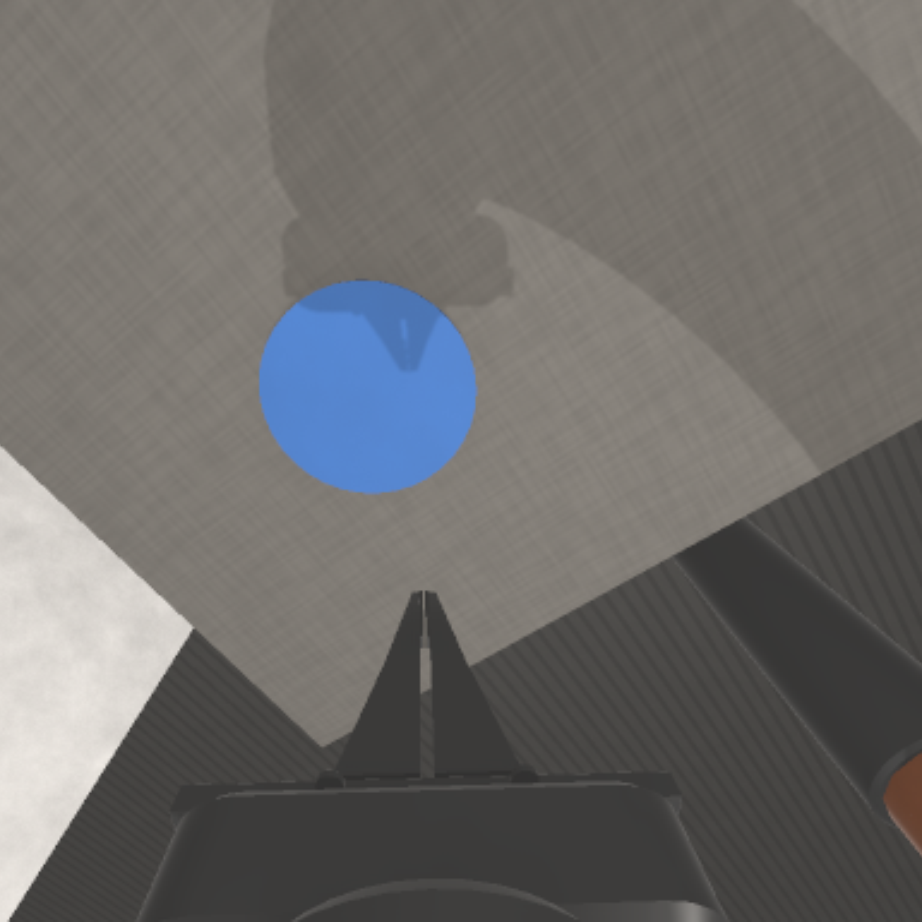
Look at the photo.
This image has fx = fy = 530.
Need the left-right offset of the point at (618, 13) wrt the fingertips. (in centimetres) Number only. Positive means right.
7.6

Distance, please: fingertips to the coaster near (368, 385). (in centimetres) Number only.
12.1

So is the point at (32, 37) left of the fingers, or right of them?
left

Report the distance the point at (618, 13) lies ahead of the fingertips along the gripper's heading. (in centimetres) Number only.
10.7

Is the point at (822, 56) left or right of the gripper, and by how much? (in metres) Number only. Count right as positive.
0.157

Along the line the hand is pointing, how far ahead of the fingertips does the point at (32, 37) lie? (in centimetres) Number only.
11.3

